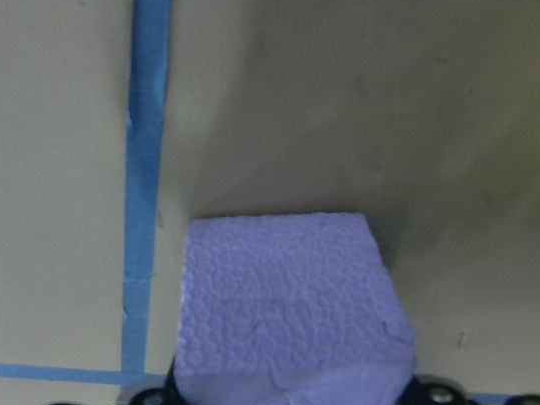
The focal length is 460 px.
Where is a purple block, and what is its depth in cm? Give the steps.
Pixel: (297, 334)
Edges: (181, 318), (406, 318)
Span in pixels = 406 - 181 = 225 px
Physical span ≈ 5.6 cm
Distance = focal length × physical span / span in pixels = 460 × 5.6 / 225 = 11.4 cm
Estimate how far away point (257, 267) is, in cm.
13.1
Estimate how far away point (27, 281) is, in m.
0.168
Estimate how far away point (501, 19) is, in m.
0.121
